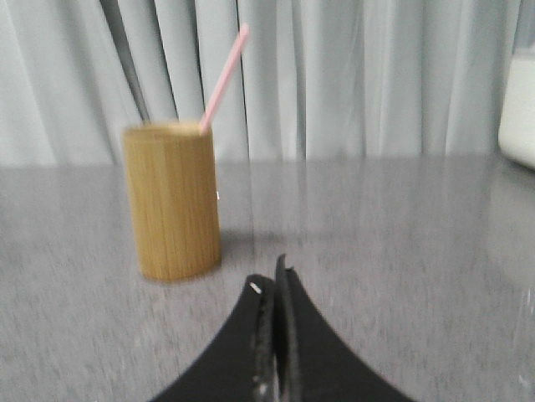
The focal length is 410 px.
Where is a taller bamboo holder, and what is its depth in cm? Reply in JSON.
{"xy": [170, 167], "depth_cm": 34.4}
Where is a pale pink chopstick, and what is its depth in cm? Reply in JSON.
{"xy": [240, 41], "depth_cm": 34.1}
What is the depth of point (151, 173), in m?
0.35
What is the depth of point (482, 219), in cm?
48.3
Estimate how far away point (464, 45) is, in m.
0.70
